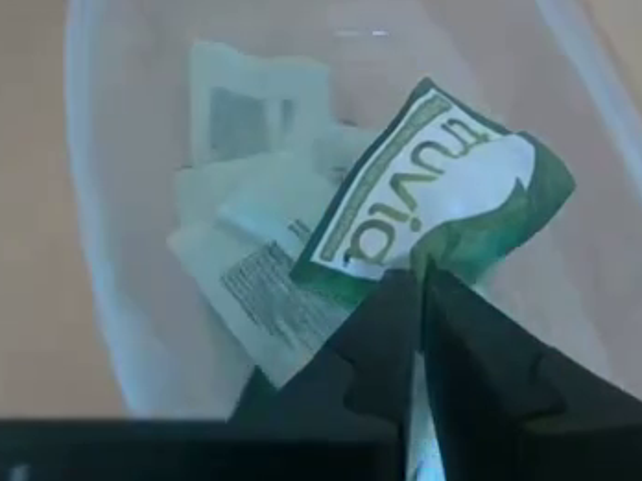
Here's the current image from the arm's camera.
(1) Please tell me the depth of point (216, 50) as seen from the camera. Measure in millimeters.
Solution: Close to 140 mm.
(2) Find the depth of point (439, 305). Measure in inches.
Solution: Close to 3.5 in.
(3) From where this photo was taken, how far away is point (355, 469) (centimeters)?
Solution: The depth is 3.3 cm.
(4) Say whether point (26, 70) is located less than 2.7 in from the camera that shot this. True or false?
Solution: False
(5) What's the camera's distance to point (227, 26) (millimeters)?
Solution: That's 149 mm.
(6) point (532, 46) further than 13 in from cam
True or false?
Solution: False
